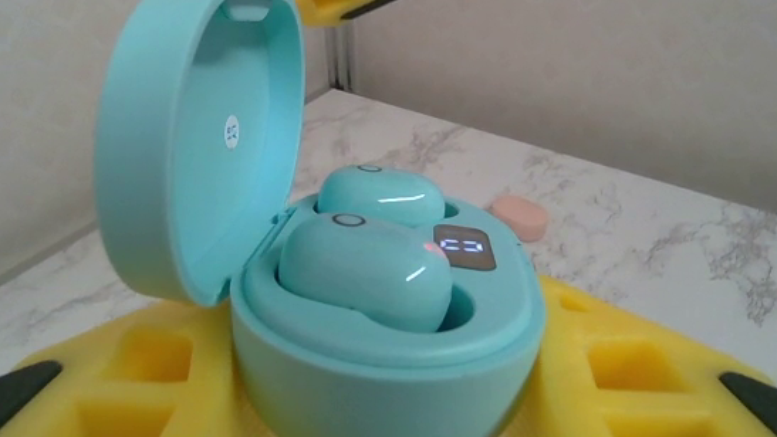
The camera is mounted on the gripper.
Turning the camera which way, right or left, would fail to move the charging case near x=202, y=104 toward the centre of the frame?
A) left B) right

B)

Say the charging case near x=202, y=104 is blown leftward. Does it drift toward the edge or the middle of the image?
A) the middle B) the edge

B)

